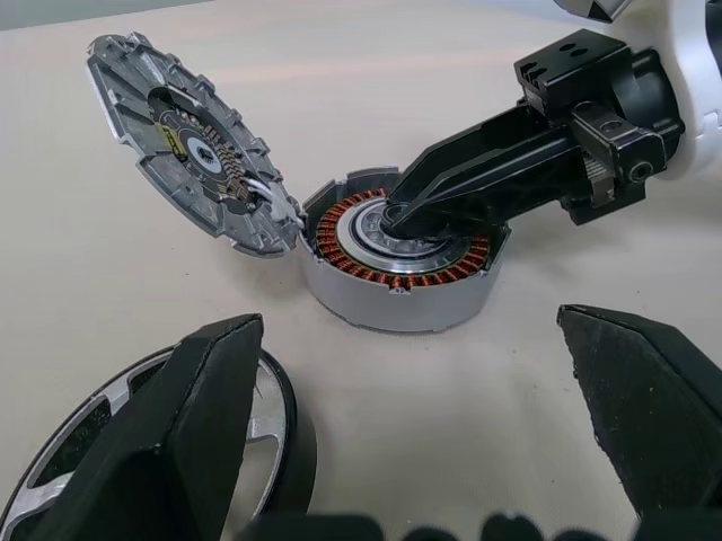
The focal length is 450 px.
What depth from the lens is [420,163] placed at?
0.184 meters

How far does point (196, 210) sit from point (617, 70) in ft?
0.461

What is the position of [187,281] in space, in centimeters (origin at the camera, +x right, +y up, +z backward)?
(-7.5, -0.2, -19.1)

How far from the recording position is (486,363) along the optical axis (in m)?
0.169

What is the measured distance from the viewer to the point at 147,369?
0.133m

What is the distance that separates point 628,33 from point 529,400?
0.427 feet

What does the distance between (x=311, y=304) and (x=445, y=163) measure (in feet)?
0.265

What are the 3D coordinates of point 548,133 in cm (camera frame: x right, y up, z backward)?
(6.5, 5.0, -15.4)

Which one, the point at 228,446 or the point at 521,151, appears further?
the point at 521,151

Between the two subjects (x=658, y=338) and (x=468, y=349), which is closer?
(x=658, y=338)

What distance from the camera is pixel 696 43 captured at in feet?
0.437

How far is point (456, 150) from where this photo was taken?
0.596 feet

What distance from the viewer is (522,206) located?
16.3cm

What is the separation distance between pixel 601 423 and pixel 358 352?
0.097m

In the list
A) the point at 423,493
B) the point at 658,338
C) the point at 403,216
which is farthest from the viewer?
the point at 403,216

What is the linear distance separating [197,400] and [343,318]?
11.6cm

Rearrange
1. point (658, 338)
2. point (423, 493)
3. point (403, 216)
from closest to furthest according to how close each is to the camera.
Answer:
point (658, 338) < point (423, 493) < point (403, 216)

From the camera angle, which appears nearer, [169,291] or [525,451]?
[525,451]

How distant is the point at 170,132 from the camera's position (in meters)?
0.141

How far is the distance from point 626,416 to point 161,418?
7.7cm

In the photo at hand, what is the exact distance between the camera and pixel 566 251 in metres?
0.215

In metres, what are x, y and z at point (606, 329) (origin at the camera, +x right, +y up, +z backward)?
(0.048, -0.011, -0.086)

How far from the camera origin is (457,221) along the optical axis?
16.9 cm
